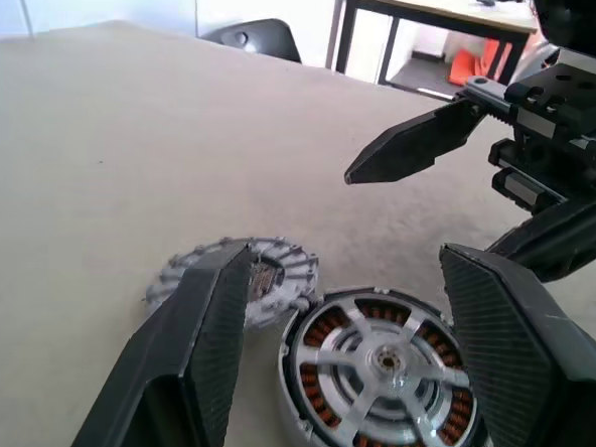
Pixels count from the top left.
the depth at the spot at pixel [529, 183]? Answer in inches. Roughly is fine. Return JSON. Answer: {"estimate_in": 6}
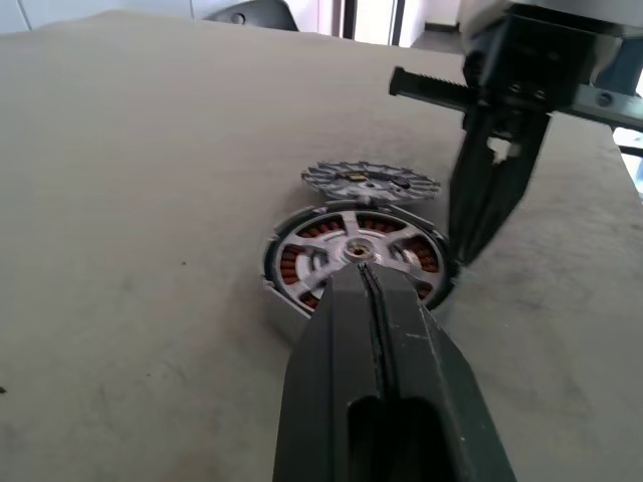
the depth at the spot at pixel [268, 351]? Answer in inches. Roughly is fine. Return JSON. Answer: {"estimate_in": 7}
